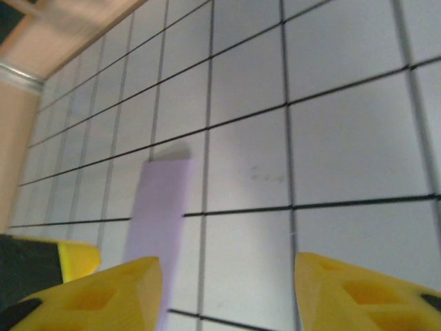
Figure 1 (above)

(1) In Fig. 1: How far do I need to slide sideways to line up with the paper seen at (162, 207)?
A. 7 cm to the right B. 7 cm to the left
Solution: B.
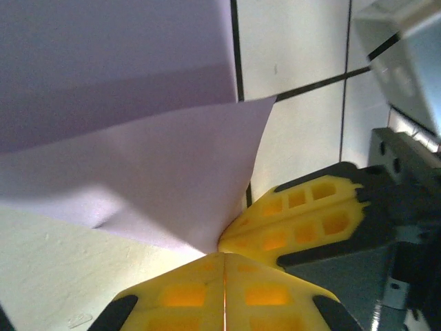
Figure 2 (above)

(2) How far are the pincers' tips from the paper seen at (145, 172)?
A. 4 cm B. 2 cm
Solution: A.
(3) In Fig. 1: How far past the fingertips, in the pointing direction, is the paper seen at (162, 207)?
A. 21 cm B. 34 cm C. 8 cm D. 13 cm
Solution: A.
